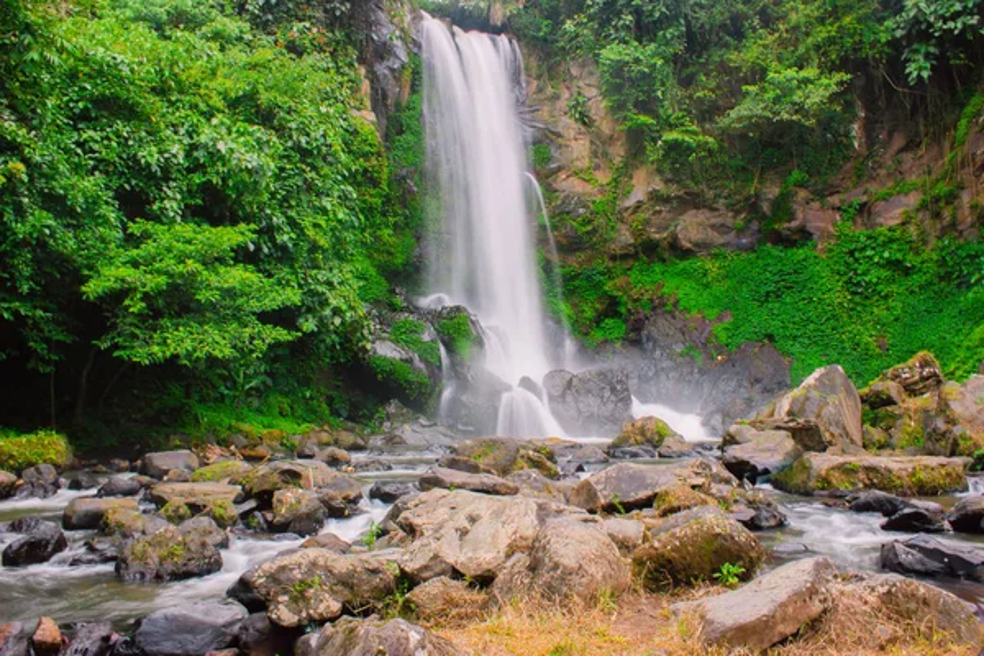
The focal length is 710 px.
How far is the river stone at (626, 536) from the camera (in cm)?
566.2
